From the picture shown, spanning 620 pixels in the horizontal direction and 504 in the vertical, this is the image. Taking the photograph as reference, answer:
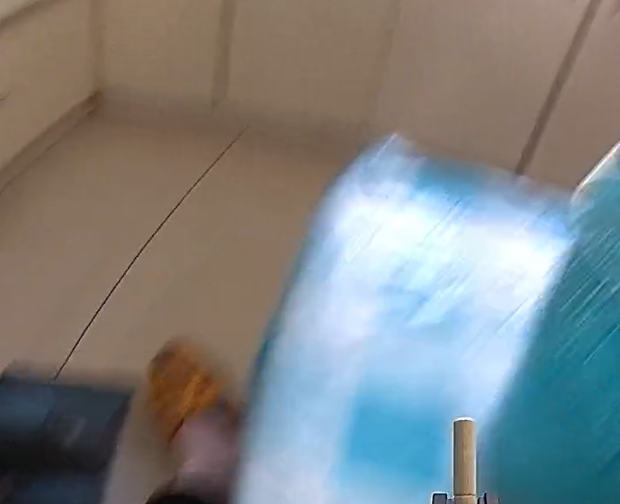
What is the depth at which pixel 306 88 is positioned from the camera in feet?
3.91

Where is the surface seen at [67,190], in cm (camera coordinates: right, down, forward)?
(-55.5, -16.3, 112.2)

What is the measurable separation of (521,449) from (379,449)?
72 millimetres

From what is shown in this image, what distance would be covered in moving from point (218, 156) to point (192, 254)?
1.091 feet

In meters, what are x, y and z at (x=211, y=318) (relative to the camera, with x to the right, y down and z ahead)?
(-0.166, 0.104, 0.881)

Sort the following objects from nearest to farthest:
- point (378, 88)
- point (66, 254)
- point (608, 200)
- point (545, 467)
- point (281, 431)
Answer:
point (608, 200)
point (545, 467)
point (281, 431)
point (66, 254)
point (378, 88)

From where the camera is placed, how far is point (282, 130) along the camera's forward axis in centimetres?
128.3

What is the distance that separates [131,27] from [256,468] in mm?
1246

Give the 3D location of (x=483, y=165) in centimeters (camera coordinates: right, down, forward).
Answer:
(38.2, -20.7, 116.4)

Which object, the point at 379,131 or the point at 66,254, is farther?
the point at 379,131

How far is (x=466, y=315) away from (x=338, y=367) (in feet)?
0.32

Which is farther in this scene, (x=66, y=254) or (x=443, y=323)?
(x=66, y=254)

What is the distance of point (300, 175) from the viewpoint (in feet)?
3.95

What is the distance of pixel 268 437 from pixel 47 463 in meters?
0.35

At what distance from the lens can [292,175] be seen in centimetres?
120.0

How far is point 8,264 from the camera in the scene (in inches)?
37.43

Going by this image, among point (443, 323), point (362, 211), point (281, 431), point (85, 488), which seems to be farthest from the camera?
point (85, 488)

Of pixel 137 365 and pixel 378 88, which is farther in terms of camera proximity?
pixel 378 88

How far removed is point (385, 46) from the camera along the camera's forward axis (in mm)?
1068

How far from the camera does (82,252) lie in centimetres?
98.3

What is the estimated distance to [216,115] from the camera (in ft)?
4.30

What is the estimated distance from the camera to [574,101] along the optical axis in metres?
0.99

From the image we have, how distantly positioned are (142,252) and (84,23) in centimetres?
65.7
